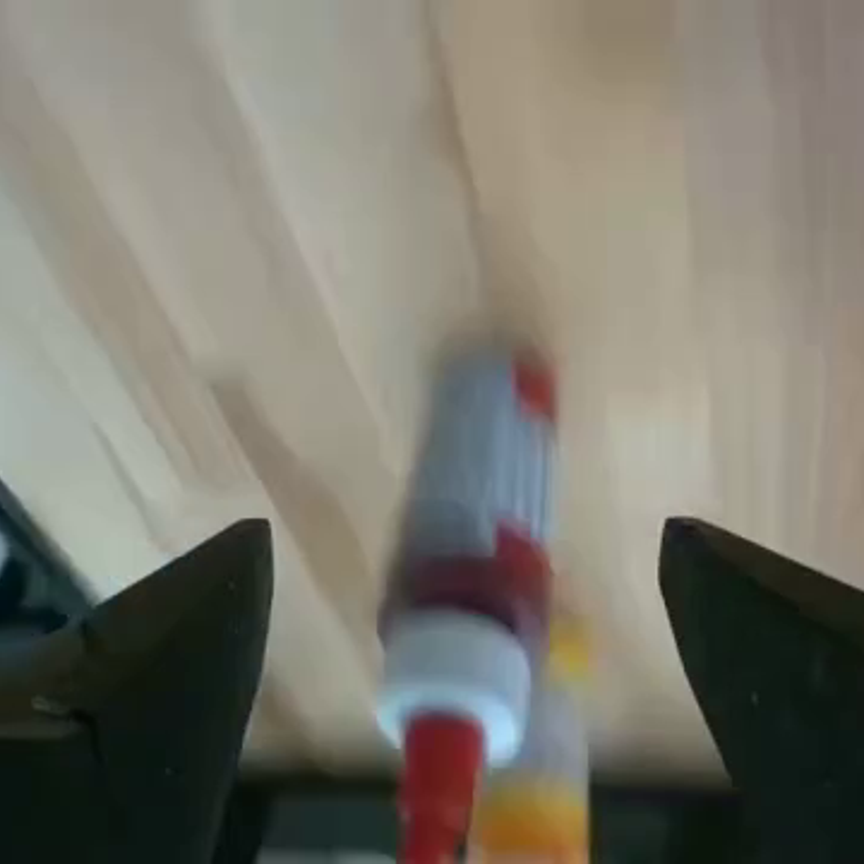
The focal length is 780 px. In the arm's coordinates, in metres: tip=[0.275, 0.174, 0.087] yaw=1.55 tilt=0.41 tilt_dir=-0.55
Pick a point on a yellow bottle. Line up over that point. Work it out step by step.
Yellow bottle: pixel (529, 829)
Where the gripper would land: (544, 255)
Offset right in the image ≈ 0.017 m
Offset up in the image ≈ -0.142 m
Image right, in the arm's axes = (cos(yaw), sin(yaw)) = (cos(1.55), sin(1.55)) = (0.021, 1.000)
Image up, in the arm's axes = (-sin(yaw), cos(yaw)) = (-1.000, 0.021)
Move = offset right × image right + offset up × image up = 0.017 × (0.021, 1.000) + (-0.142) × (-1.000, 0.021) = (0.142, 0.014) m
New position = tip + move = (0.275, 0.174) + (0.142, 0.014) = (0.417, 0.188) m
Length of the move = √(0.142² + 0.014²) = 0.143 m
Already lined up (within 0.02 m)? 0.143 ≥ 0.02, so no
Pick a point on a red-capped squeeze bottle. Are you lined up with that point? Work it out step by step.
Red-capped squeeze bottle: pixel (466, 603)
Where the gripper would land: (544, 255)
Offset right in the image ≈ -0.004 m
Offset up in the image ≈ -0.028 m
Image right, in the arm's axes = (cos(yaw), sin(yaw)) = (cos(1.55), sin(1.55)) = (0.021, 1.000)
Image up, in the arm's axes = (-sin(yaw), cos(yaw)) = (-1.000, 0.021)
Move = offset right × image right + offset up × image up = -0.004 × (0.021, 1.000) + (-0.028) × (-1.000, 0.021) = (0.028, -0.005) m
New position = tip + move = (0.275, 0.174) + (0.028, -0.005) = (0.303, 0.169) m
Length of the move = √(0.028² + (-0.005)²) = 0.028 m
Lined up (within 0.02 m)? 0.028 ≥ 0.02, so no
